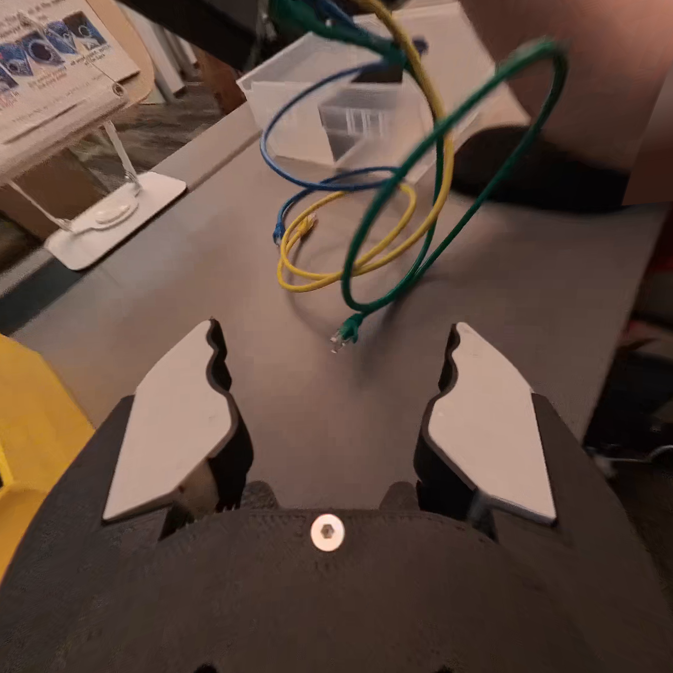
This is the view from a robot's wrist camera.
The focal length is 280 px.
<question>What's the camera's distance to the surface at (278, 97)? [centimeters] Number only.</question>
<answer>37</answer>
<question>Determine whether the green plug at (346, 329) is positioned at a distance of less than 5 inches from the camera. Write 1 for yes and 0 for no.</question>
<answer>0</answer>
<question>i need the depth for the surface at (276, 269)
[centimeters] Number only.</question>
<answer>33</answer>
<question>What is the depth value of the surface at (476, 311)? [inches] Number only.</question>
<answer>10</answer>
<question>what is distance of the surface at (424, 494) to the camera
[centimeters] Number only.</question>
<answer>18</answer>
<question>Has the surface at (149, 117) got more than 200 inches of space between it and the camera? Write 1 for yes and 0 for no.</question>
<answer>0</answer>
